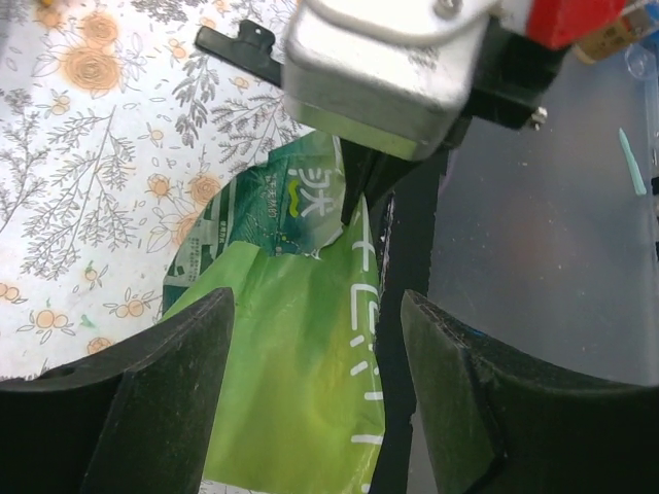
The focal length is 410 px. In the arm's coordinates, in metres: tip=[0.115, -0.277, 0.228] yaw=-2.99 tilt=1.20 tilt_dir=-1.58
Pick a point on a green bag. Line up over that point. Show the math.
Green bag: at (299, 427)
Going straight down, the gripper lands at: (264, 322)
Gap right in the image ~ 0.012 m
Gap up in the image ~ -0.051 m
Image right, in the arm's axes = (cos(yaw), sin(yaw)) = (cos(-2.99), sin(-2.99)) = (-0.989, -0.151)
Image up, in the arm's axes = (-sin(yaw), cos(yaw)) = (0.151, -0.989)
Move = gap right * image right + gap up * image up = 0.012 * (-0.989, -0.151) + (-0.051) * (0.151, -0.989) = (-0.020, 0.049) m
New position = tip + move = (0.115, -0.277) + (-0.020, 0.049) = (0.095, -0.228) m
Length of the move = sqrt((-0.020)**2 + 0.049**2) = 0.053 m
Lined up before the move (within 0.02 m)? 0.053 >= 0.02, so no
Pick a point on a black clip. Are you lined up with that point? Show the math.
Black clip: at (248, 51)
Going straight down, the gripper lands at: (264, 322)
Gap right in the image ~ -0.003 m
Gap up in the image ~ 0.277 m
Image right, in the arm's axes = (cos(yaw), sin(yaw)) = (cos(-2.99), sin(-2.99)) = (-0.989, -0.151)
Image up, in the arm's axes = (-sin(yaw), cos(yaw)) = (0.151, -0.989)
Move = gap right * image right + gap up * image up = -0.003 * (-0.989, -0.151) + 0.277 * (0.151, -0.989) = (0.045, -0.274) m
New position = tip + move = (0.115, -0.277) + (0.045, -0.274) = (0.160, -0.551) m
Length of the move = sqrt(0.045**2 + (-0.274)**2) = 0.278 m
Lined up (within 0.02 m)? 0.278 >= 0.02, so no
